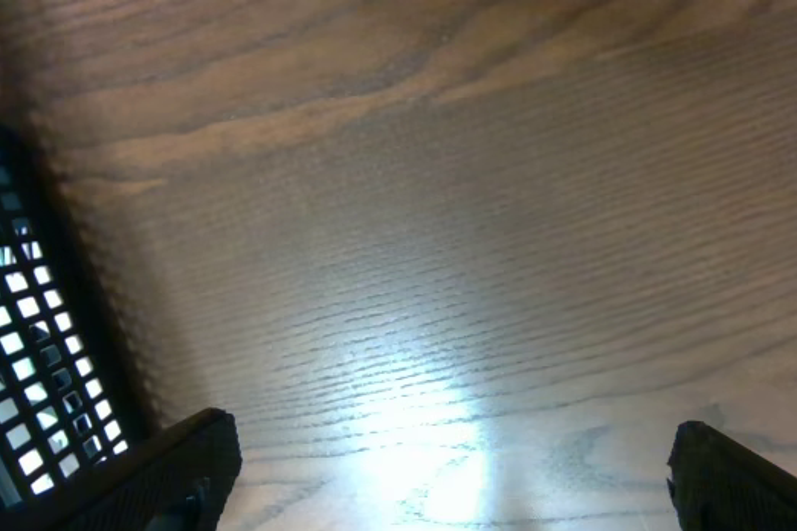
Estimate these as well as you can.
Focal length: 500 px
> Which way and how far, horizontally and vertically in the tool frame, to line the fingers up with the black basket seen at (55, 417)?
Left: 17.9 cm / down: 8.1 cm
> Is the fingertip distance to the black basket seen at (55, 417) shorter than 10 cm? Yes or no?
No
